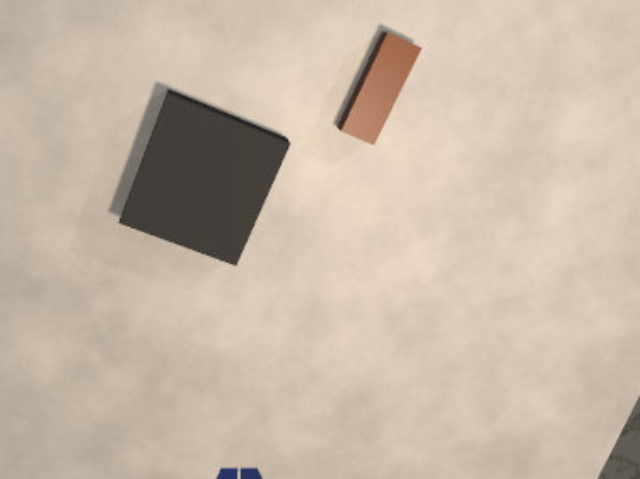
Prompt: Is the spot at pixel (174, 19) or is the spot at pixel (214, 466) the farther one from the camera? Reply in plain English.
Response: the spot at pixel (214, 466)

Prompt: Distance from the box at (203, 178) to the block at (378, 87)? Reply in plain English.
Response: That's roughly 12.6 cm.

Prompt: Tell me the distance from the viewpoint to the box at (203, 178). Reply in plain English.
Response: It's roughly 41.5 cm from the lens.

